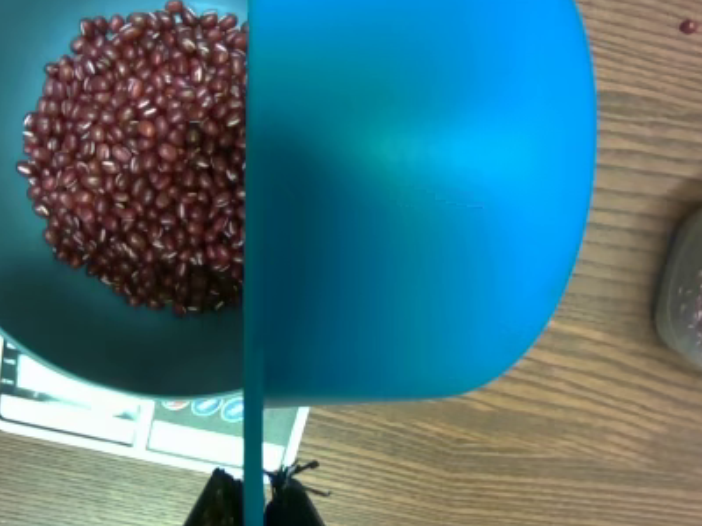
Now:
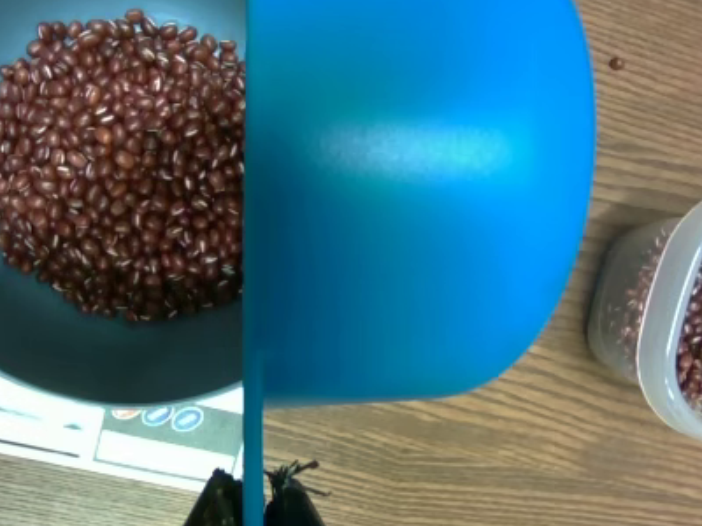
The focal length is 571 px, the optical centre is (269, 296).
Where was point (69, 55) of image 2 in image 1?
[111, 49]
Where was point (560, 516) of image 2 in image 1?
[626, 509]
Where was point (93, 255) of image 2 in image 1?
[140, 248]
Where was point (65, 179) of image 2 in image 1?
[111, 174]
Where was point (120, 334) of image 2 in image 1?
[167, 325]
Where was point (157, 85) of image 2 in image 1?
[198, 75]
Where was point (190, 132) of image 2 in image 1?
[232, 121]
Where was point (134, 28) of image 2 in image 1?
[174, 19]
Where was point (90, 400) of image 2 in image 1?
[134, 392]
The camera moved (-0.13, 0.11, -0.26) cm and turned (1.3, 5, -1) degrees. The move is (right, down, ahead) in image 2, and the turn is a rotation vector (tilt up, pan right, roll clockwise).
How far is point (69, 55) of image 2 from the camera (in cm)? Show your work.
In image 1: (111, 49)
Lens distortion: small
Corrected for the turn = (111, 49) rotated by (-1.3, -5, 1) degrees = (62, 54)
Shift in x = 62 - 69 = -7 px, too small to triangulate
Depth by eye ~ 21.6 cm
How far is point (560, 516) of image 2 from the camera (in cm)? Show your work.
In image 1: (626, 509)
Lens distortion: small
Corrected for the turn = (626, 509) rotated by (-1.3, -5, 1) degrees = (559, 519)
Shift in y = 519 - 516 = 3 px, too small to triangulate
Depth by eye ~ 33.1 cm
